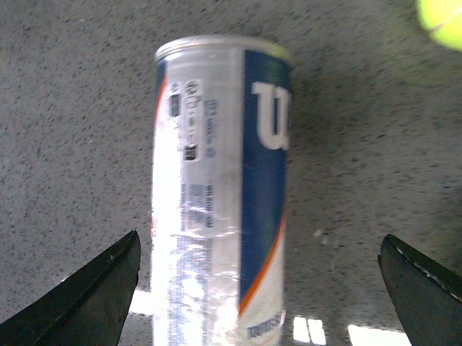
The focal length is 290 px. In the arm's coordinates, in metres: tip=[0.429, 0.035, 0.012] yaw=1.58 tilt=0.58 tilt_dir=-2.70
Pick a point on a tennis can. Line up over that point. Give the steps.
Tennis can: pixel (224, 84)
Spot straight below the gripper: (268, 223)
Error right in the picture ≈ -0.019 m
Error up in the picture ≈ 0.064 m
Picture right, in the arm's axes = (cos(yaw), sin(yaw)) = (cos(1.58), sin(1.58)) = (-0.009, 1.000)
Picture up, in the arm's axes = (-sin(yaw), cos(yaw)) = (-1.000, -0.009)
Move = error right × picture right + error up × picture up = -0.019 × (-0.009, 1.000) + 0.064 × (-1.000, -0.009) = (-0.064, -0.020) m
Goal = tip + move = (0.429, 0.035) + (-0.064, -0.020) = (0.365, 0.015) m
Distance to move = √((-0.064)² + (-0.020)²) = 0.067 m
Lined up before the move (within 0.02 m)? 0.067 ≥ 0.02, so no
